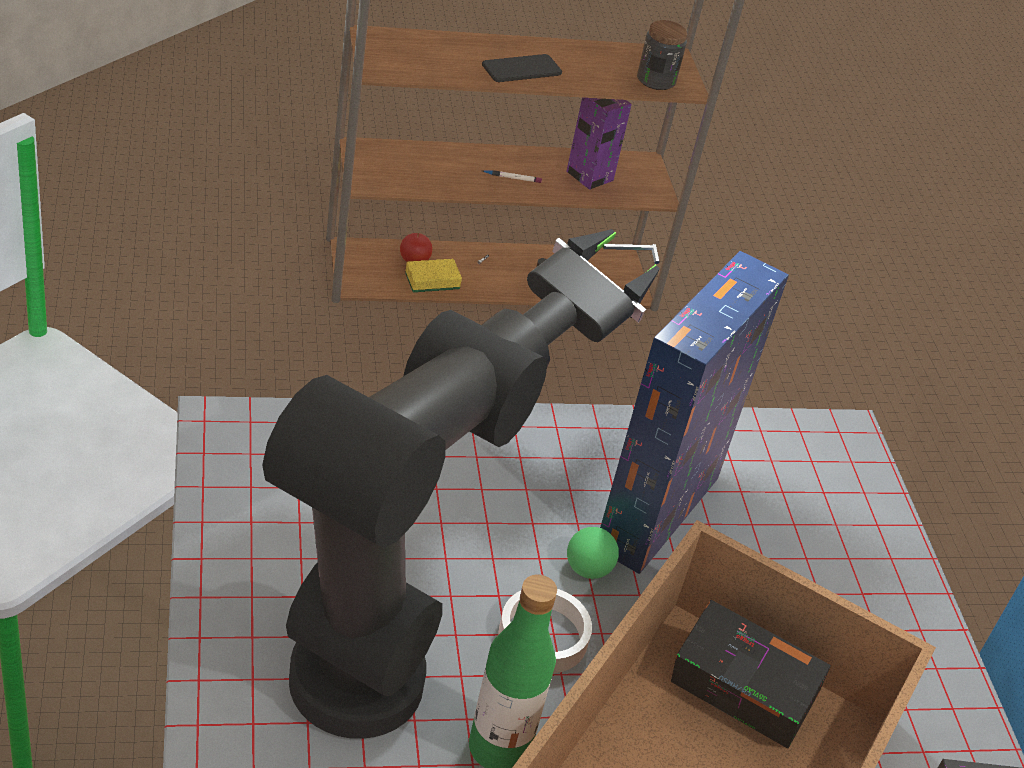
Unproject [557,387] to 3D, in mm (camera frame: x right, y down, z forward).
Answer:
(95, 7, 3180)

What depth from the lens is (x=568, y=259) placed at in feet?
5.196

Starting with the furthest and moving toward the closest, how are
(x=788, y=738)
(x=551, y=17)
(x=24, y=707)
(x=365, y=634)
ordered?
(x=551, y=17) → (x=24, y=707) → (x=788, y=738) → (x=365, y=634)

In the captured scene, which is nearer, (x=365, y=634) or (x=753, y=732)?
(x=365, y=634)

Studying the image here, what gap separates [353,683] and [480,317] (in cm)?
195.8

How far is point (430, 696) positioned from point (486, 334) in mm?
355

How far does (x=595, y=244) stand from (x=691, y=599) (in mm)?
387

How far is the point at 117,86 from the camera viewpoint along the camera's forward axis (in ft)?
12.344

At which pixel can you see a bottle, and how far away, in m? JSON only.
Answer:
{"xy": [516, 679], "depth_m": 1.323}

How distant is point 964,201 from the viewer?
3.969 metres

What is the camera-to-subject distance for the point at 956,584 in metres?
2.932

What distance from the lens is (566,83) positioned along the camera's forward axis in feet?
9.955

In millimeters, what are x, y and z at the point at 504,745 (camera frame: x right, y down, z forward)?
(-7, 331, 1387)

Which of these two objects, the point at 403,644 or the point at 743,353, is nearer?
the point at 403,644

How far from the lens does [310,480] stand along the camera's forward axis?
1162 mm

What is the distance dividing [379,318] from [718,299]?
1822 millimetres

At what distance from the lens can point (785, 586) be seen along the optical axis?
1.500 m

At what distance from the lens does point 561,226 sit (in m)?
3.610
